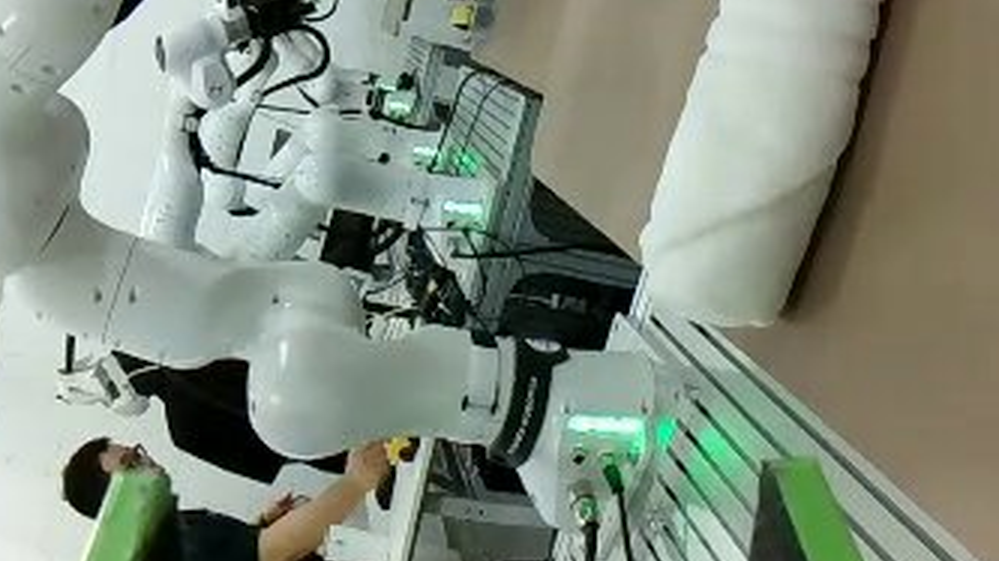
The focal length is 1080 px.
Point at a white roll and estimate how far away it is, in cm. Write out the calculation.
Location: (772, 106)
Edges: (689, 91), (848, 144)
Size in the image = sqrt((848 - 689)^2 + (144 - 91)^2) = 168 px
True size: about 8.5 cm
Depth = focal length * true size / size in the image = 1080 * 8.5 / 168 = 54.6 cm
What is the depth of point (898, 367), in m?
0.449
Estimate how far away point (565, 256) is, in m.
2.215
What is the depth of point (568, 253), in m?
2.219
